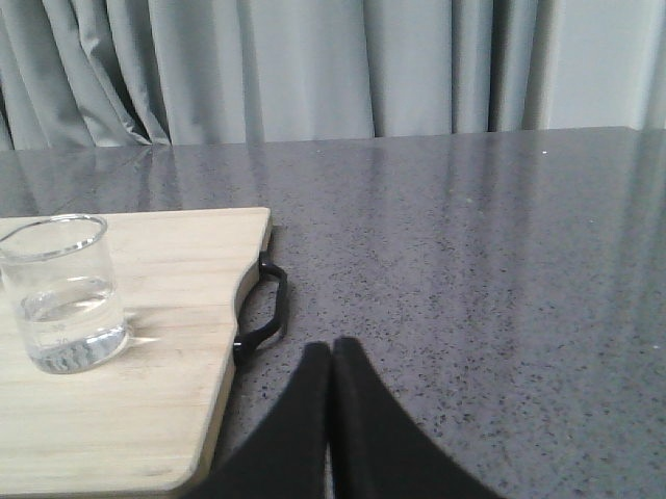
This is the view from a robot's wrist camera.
Between the point at 261,44 and the point at 131,25, what's the distance in centimeters? Number only.
16.9
The point at 485,235 to the point at 131,76, how far in centimeters? Number only.
53.4
farther from camera: the point at 485,235 or the point at 131,76?
point at 131,76
Depth of the point at 376,32 from the viewer in centimeters? Number only.
69.9
camera distance: the point at 363,287 less than the point at 207,308?
nope
